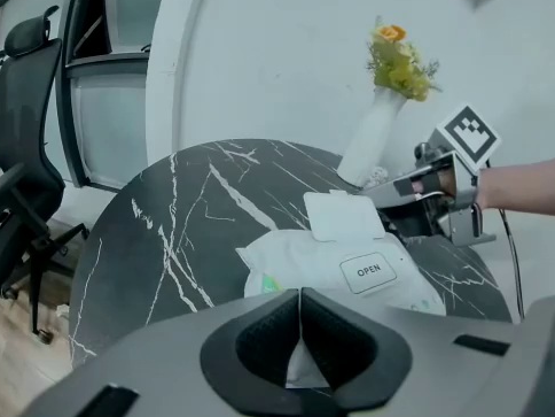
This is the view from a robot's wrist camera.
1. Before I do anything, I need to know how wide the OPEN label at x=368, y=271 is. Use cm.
approx. 2.7 centimeters
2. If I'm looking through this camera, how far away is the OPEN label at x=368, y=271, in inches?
approx. 5.1 inches
